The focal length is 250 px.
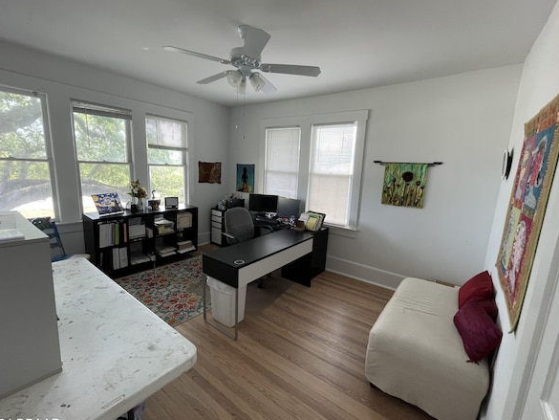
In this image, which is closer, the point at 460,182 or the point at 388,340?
the point at 388,340

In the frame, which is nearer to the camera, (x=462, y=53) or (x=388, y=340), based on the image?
(x=388, y=340)

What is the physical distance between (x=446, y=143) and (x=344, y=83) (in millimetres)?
1390

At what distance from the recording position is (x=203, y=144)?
4.40m

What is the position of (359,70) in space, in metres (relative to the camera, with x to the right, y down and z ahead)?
(0.86, -1.49, 2.68)

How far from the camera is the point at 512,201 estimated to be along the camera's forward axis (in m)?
1.63

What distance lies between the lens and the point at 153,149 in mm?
3775

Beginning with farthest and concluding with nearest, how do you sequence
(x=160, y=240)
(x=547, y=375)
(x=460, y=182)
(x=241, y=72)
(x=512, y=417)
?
(x=160, y=240)
(x=460, y=182)
(x=241, y=72)
(x=512, y=417)
(x=547, y=375)

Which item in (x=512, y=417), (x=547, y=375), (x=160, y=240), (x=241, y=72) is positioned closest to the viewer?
(x=547, y=375)

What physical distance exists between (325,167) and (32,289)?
3441 mm

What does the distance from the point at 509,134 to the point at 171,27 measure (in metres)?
3.23

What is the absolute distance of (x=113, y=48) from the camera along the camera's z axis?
2438 millimetres

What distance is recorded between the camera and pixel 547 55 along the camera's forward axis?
154 cm

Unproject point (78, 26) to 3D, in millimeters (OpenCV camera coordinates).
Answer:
(-1650, -1503, 2053)

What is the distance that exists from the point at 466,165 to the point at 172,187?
408 cm

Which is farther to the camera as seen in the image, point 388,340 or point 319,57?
point 319,57

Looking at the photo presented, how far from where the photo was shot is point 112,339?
95 centimetres

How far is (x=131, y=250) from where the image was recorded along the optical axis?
3.61 meters

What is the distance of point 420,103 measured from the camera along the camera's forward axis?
2.91 metres

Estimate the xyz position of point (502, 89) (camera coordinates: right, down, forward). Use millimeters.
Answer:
(2181, -1177, 2452)

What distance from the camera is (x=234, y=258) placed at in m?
2.27

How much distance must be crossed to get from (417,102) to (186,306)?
3.52m

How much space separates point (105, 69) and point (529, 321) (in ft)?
14.1
